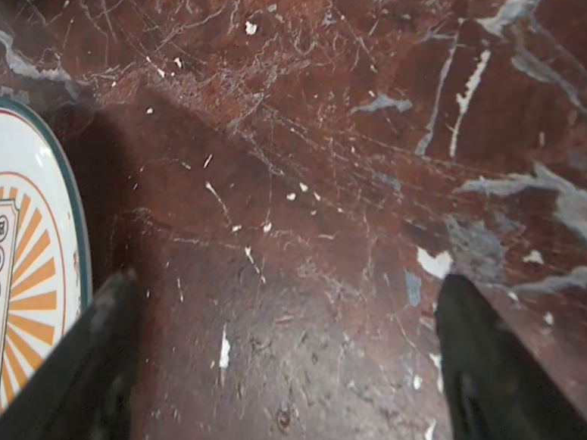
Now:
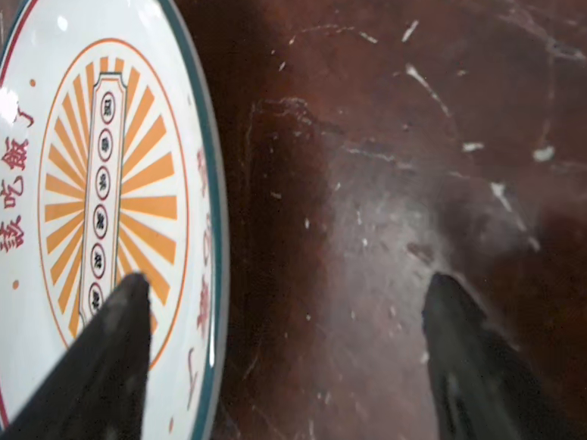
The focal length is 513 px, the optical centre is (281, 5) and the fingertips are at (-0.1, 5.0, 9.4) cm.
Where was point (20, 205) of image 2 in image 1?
out of view
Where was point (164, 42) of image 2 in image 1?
[52, 173]
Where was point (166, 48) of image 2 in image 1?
[53, 178]
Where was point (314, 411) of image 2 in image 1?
[150, 426]
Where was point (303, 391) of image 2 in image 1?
[142, 414]
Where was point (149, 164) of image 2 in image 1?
[35, 270]
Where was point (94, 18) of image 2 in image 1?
out of view
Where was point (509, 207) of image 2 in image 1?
[252, 261]
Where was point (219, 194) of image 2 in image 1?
[88, 283]
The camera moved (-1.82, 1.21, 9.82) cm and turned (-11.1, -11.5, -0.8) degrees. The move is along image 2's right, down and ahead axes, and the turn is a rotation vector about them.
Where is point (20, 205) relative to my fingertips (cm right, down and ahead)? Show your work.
Same point in image 1: out of view, so can't triangulate
Depth: about 25.9 cm
Right of the camera: about -13.1 cm
Down from the camera: about 9.4 cm
From the fingertips = (right, down, depth) - fingertips = (-13.1, 9.4, 25.9) - (-0.1, 5.0, 9.4) = (-13.0, 4.4, 16.5) cm
If I closed now, would that point be between the fingertips? no
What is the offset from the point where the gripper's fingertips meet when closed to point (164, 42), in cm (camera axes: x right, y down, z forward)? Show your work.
Same point in image 1: (52, 173)
Lens distortion: small, but non-square pixels can throw off triangulation
Depth: about 17.4 cm
Right of the camera = (x - centre x) * depth / focal length = (164 - 281) * 17.4 / 513 = -4.0 cm
Down from the camera = (y - centre y) * depth / focal length = (42 - 5) * 17.4 / 513 = 1.3 cm
From the fingertips = (right, down, depth) - fingertips = (-4.0, 1.3, 17.4) - (-0.1, 5.0, 9.4) = (-3.9, -3.7, 8.0) cm
If I closed now, would that point be between the fingertips? no
